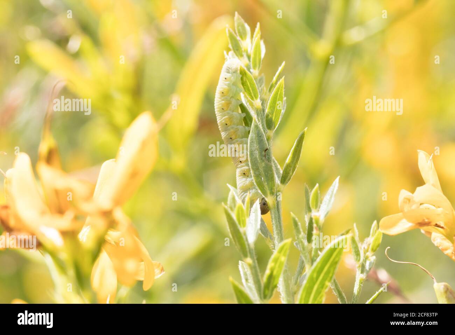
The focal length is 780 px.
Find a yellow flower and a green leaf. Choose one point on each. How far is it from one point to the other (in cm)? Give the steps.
Yellow flower: pixel (123, 232), depth ≈ 9.1 cm
Green leaf: pixel (260, 161), depth ≈ 9.3 cm
Difference in the image plane ≈ 1.8 cm
Depth difference = 9.3 - 9.1 = 0.2 cm
Total distance = sqrt(difference in the image plane^2 + depth difference^2) = sqrt(1.8^2 + 0.2^2) = 1.8 cm
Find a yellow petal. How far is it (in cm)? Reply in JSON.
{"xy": [133, 160], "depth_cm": 9.2}
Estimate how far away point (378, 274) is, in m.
0.11
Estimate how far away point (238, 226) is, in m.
0.09
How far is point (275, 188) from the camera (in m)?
0.09
